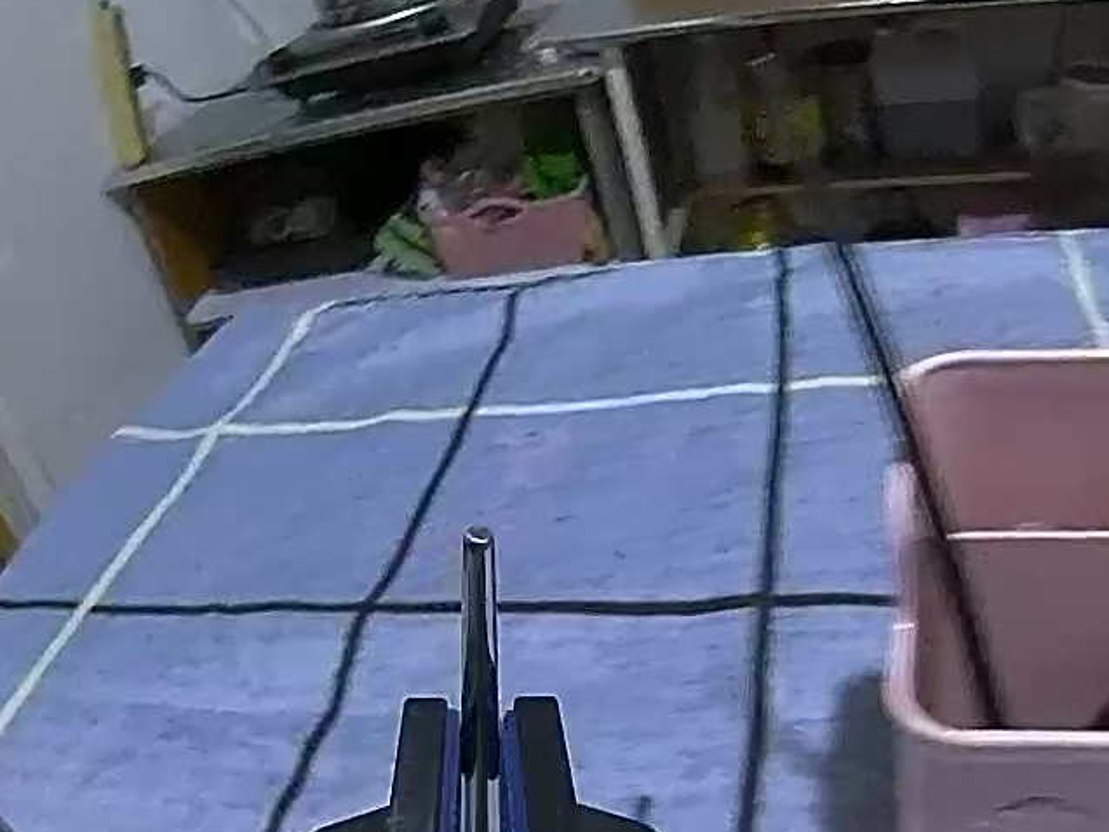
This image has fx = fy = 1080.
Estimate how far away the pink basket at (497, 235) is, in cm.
142.2
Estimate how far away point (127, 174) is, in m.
1.437
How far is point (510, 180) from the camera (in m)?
1.361
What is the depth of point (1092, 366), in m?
0.228
